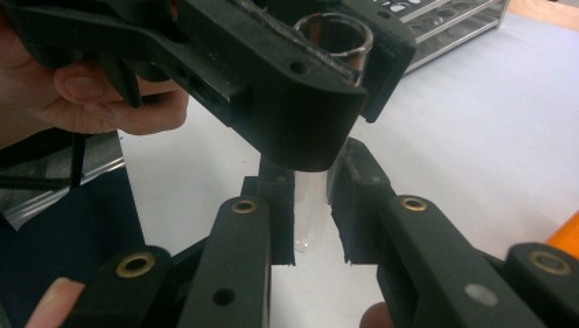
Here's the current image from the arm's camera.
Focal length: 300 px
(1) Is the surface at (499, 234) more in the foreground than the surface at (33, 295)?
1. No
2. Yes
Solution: 2. Yes
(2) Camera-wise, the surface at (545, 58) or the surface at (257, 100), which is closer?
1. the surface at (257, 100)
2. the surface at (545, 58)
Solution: 1. the surface at (257, 100)
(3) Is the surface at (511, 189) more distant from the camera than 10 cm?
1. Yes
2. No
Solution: 1. Yes
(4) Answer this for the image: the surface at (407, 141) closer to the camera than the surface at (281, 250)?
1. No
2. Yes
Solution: 1. No
